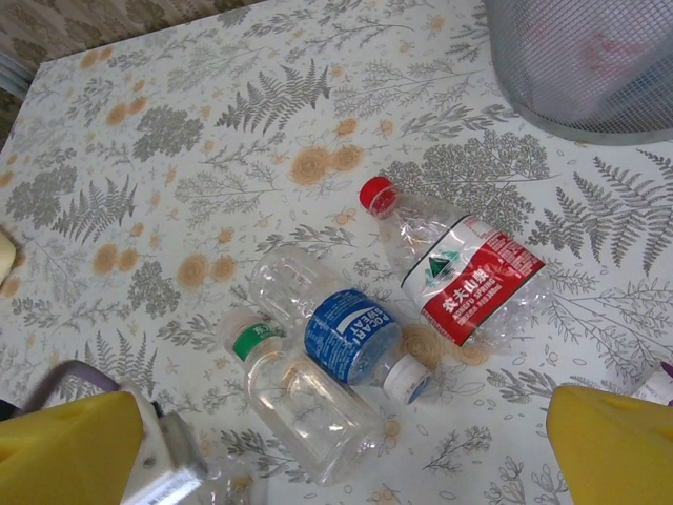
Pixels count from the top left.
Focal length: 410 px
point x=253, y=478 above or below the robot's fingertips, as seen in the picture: below
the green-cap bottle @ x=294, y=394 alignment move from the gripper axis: 1.3 inches to the left; 5.8 inches down
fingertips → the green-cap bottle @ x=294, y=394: 8.6 inches
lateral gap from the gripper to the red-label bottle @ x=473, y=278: 3.8 inches to the right
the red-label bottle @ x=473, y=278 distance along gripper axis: 7.5 inches
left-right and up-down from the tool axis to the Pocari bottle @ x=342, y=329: 0.1 inches to the right; 4.0 inches down
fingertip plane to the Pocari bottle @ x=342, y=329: 6.8 inches
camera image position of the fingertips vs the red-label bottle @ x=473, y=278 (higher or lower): lower
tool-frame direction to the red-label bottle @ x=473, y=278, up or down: down
